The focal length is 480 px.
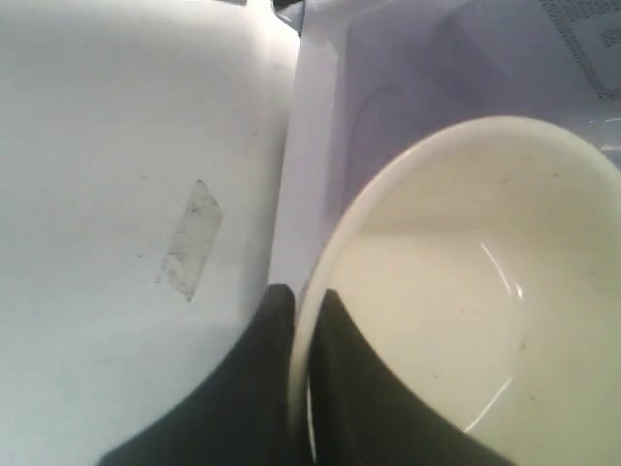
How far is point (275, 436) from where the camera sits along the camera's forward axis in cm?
6.4

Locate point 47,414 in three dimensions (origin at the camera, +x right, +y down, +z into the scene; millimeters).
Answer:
(-93, 71, 171)

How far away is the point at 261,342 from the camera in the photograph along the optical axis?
9.3 cm

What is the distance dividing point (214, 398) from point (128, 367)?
13.6 centimetres

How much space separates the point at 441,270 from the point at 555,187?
0.042m

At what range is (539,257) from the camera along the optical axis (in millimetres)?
161

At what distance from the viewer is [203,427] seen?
0.066 metres

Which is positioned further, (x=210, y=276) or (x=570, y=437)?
(x=210, y=276)

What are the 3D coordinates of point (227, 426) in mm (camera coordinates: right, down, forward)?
(-11, 29, 65)

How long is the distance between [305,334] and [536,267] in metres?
0.101

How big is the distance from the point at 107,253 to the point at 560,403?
17.0cm

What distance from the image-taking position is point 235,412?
0.227ft

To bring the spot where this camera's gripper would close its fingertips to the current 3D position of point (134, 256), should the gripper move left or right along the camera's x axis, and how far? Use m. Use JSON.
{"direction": "left", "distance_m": 0.074}

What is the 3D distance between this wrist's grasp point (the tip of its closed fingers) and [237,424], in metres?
0.056

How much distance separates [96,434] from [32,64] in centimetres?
13.9

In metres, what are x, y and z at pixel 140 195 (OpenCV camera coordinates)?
(-0.071, -0.007, 0.201)

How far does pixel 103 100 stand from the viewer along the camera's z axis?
0.194 m

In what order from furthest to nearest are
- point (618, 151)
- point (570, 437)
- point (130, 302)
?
point (618, 151) > point (130, 302) > point (570, 437)

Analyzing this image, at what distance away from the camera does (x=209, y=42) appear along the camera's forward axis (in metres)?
0.232

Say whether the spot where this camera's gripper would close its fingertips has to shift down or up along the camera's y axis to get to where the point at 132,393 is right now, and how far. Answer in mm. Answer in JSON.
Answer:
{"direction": "down", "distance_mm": 38}

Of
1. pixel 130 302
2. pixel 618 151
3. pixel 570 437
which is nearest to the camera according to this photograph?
pixel 570 437

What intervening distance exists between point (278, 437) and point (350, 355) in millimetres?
29

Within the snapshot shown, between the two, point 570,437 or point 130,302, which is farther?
point 130,302

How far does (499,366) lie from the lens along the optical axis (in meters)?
0.164

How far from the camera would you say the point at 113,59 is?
0.198 metres

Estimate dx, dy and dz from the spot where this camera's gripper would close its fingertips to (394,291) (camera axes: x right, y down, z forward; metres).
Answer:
(0.026, -0.008, 0.033)

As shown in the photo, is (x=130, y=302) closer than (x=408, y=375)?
No
